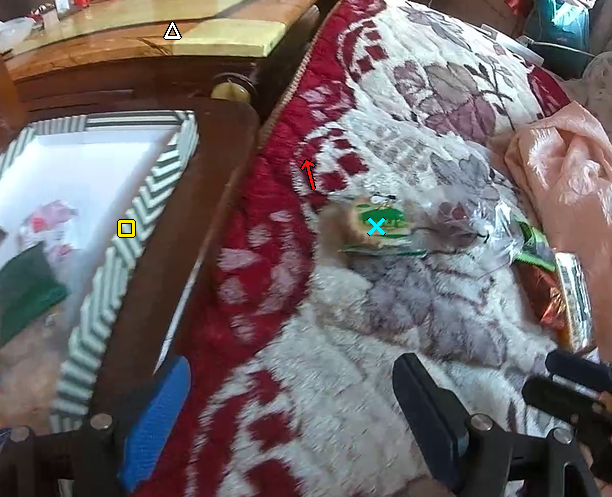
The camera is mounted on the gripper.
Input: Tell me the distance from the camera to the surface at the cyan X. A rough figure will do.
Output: 219 mm from the camera.
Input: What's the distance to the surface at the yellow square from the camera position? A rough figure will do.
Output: About 168 mm from the camera.
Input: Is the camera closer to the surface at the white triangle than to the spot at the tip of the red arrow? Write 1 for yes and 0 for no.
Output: 0
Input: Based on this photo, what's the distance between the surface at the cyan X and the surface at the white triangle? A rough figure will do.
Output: Best guess: 544 mm.
